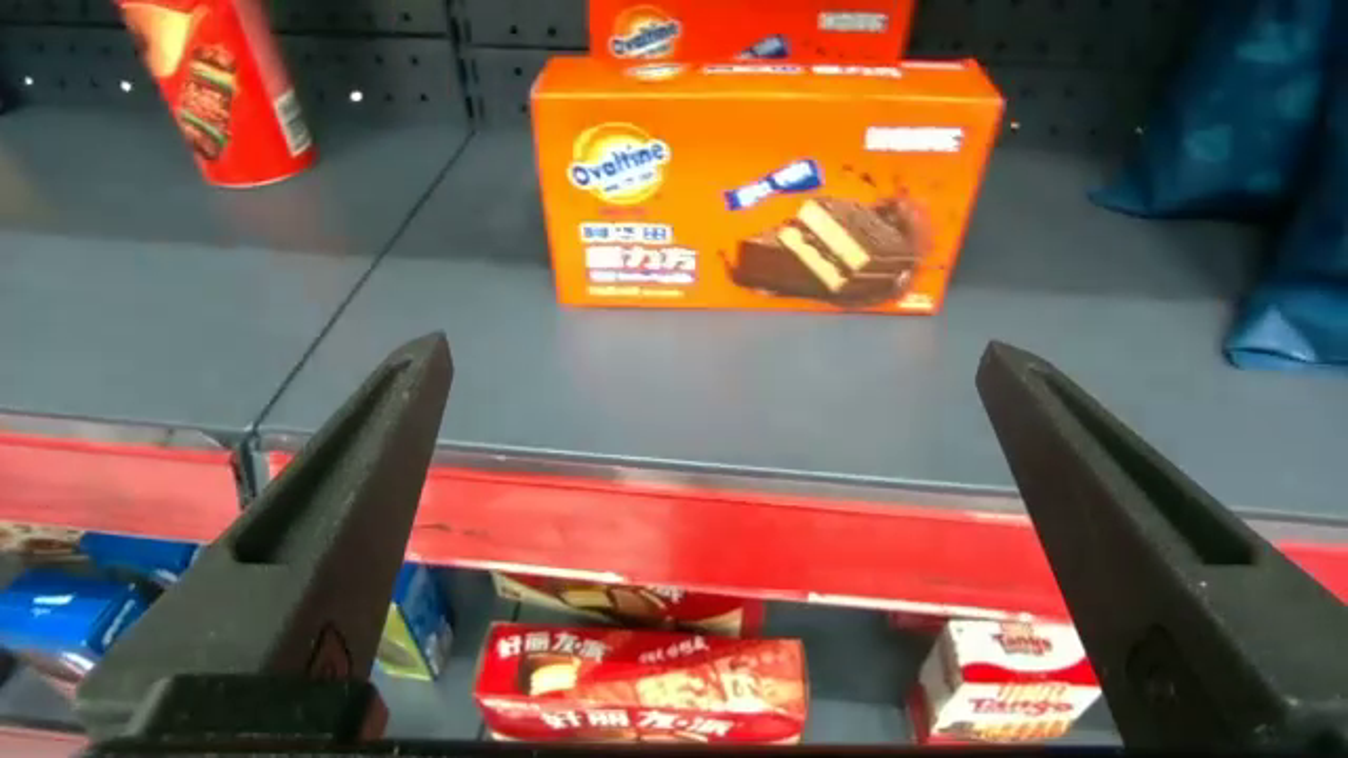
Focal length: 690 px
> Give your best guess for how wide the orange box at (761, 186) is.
roughly 10.9 centimeters
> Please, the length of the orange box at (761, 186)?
roughly 18.7 centimeters
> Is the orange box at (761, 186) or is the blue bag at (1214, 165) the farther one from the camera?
the blue bag
